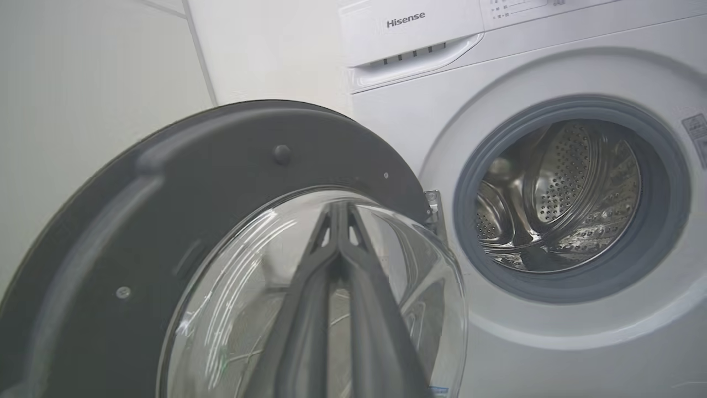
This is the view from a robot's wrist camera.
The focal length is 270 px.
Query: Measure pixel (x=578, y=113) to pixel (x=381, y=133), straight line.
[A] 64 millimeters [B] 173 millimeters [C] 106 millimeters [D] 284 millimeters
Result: [D]
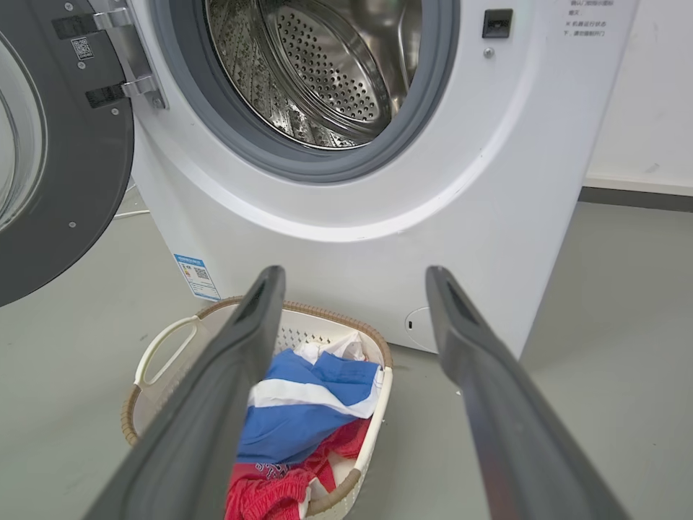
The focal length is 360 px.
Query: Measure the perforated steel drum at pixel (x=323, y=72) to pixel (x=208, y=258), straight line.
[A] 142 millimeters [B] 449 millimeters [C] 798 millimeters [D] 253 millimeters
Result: [B]
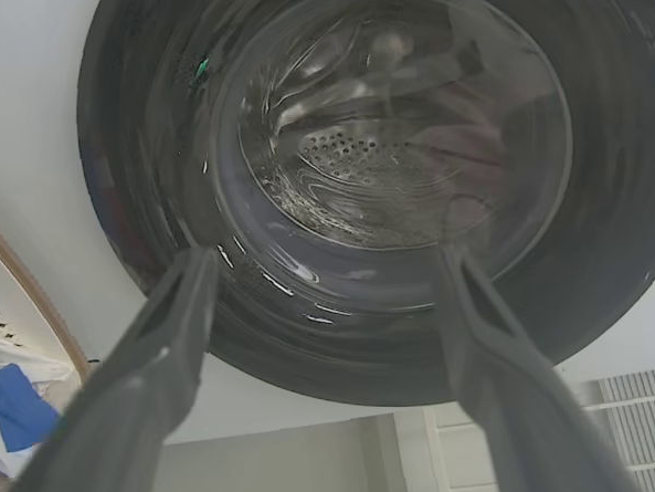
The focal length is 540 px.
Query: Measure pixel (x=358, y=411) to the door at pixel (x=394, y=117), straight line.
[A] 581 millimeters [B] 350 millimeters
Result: [B]
